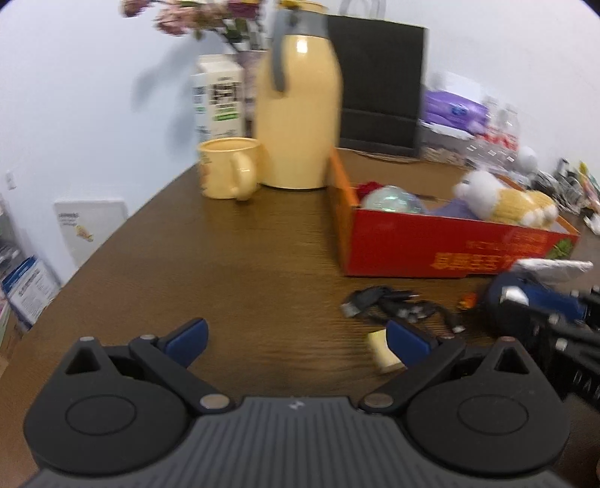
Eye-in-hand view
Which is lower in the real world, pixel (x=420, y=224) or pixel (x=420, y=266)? It's pixel (x=420, y=266).
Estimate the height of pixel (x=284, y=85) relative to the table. It's 16.6 cm up.
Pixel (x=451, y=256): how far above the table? Its height is 3.2 cm.
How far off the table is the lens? It's 17.1 cm up.
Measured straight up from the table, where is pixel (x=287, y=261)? Its height is 0.0 cm.
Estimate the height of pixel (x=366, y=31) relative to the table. It's 29.2 cm up.
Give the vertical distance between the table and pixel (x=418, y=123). Its height is 11.4 cm.
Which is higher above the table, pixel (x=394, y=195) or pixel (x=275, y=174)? It's pixel (x=394, y=195).
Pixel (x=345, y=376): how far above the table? It's 0.0 cm up.
